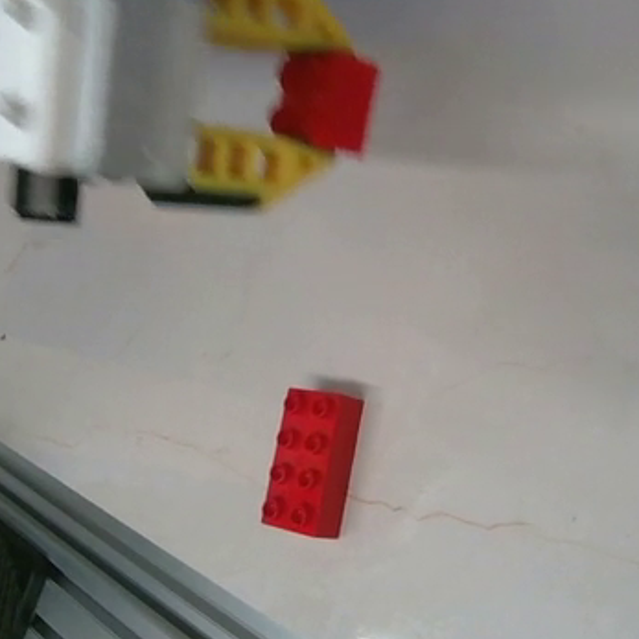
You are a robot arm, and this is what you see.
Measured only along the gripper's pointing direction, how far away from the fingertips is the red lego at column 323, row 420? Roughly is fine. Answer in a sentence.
The forward offset of the red lego at column 323, row 420 from the gripper's fingertips along the approach axis is 20 cm.
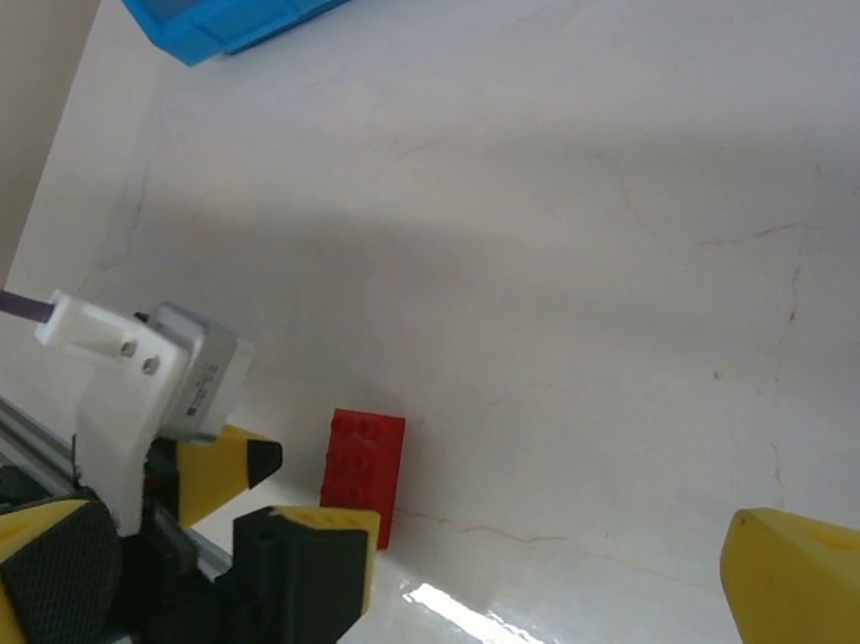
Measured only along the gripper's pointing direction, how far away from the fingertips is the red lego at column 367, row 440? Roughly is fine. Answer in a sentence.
The forward offset of the red lego at column 367, row 440 from the gripper's fingertips along the approach axis is 17 cm.
